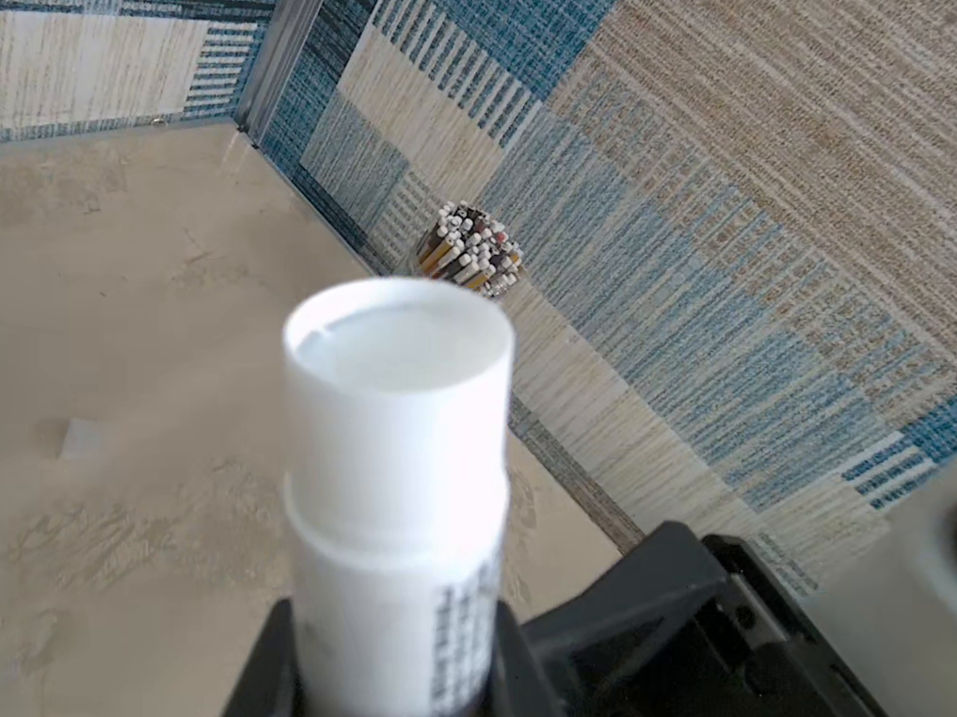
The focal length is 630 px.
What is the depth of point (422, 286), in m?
0.073
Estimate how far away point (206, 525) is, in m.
0.432
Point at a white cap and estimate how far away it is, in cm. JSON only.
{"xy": [383, 454], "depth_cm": 5.9}
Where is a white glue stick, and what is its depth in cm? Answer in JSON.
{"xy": [414, 571], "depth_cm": 6.3}
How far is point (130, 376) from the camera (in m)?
0.476
